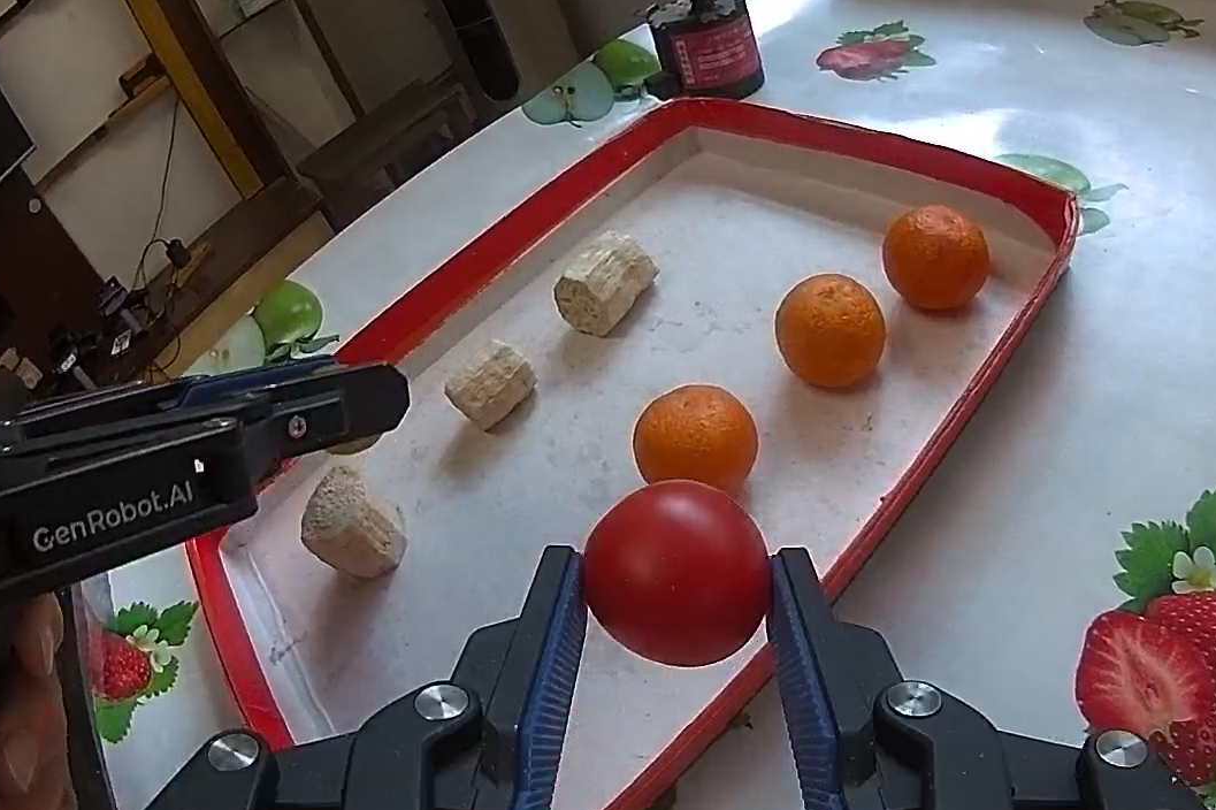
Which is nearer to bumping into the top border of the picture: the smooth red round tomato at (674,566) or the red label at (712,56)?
the red label
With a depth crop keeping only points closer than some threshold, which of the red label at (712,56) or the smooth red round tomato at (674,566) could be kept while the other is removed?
the smooth red round tomato
